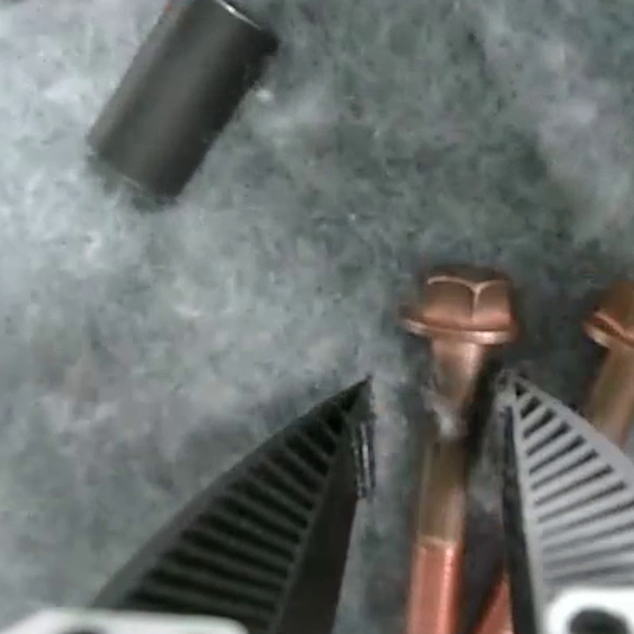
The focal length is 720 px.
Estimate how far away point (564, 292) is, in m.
0.121
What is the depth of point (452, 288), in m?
0.112
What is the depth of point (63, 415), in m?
0.144
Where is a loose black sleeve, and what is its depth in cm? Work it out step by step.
Pixel: (183, 84)
Opposite edges: (128, 180), (236, 3)
Span in pixels = sqrt((236 - 128)**2 + (180 - 3)**2) = 207 px
Real span ~ 3.4 cm
Depth = focal length * real span / span in pixels = 720 * 3.4 / 207 = 11.8 cm
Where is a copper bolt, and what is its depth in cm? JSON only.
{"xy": [445, 509], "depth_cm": 12.2}
